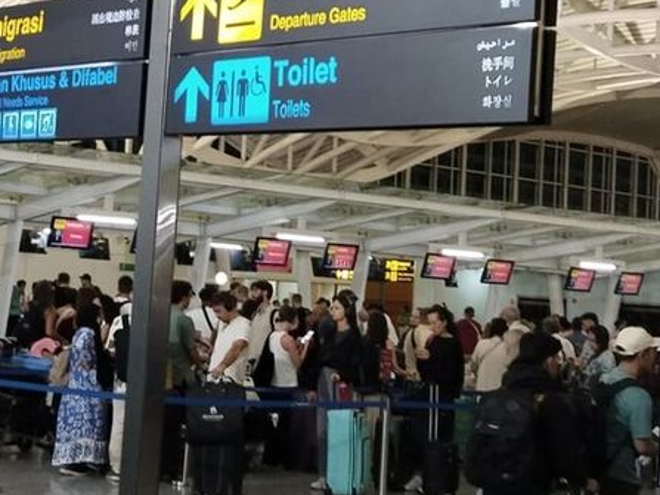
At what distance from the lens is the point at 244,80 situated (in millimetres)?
6382

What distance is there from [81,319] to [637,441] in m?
6.41

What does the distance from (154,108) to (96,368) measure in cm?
570

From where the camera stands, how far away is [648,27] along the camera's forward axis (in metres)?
34.2

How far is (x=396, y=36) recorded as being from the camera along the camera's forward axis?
5924 mm

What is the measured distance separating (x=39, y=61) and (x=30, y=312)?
31.3 feet

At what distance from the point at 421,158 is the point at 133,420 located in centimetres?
3364

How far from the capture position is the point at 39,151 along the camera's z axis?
22.4m

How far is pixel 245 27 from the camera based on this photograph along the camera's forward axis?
21.2 feet

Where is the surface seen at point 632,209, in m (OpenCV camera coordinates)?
(11.41, -1.43, 52.59)

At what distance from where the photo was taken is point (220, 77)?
21.3 feet

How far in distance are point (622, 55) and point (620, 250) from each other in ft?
32.9

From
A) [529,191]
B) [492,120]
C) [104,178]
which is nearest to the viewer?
[492,120]

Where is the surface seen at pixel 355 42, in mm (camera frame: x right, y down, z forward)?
(107, -909, 6047)

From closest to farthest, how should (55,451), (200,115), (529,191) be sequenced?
(200,115), (55,451), (529,191)

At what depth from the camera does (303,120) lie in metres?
6.07

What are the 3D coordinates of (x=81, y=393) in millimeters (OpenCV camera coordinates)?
(-1891, 1116, 10113)

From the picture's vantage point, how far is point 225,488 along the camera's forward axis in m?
10.9

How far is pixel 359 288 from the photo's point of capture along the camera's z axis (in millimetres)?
32356

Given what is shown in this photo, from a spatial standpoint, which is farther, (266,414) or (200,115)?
(266,414)

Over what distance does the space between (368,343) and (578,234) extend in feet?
72.0

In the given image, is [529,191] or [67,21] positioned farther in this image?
[529,191]
